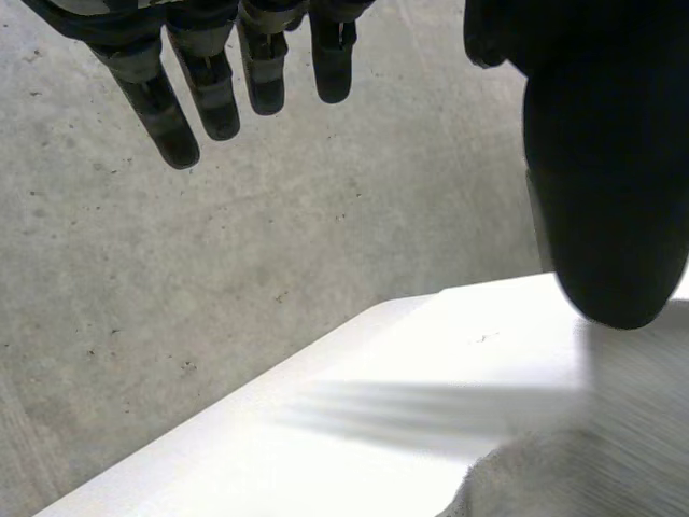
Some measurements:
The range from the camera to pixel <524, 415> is 33.5 cm.
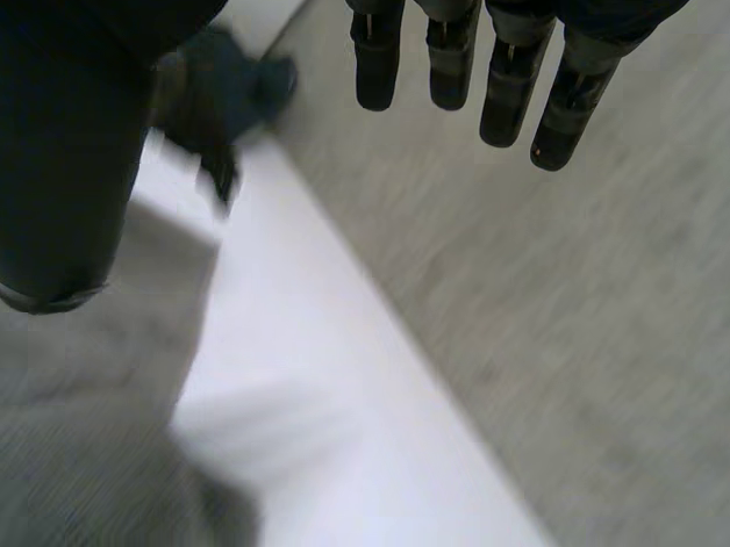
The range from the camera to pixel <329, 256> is 76.4 cm.
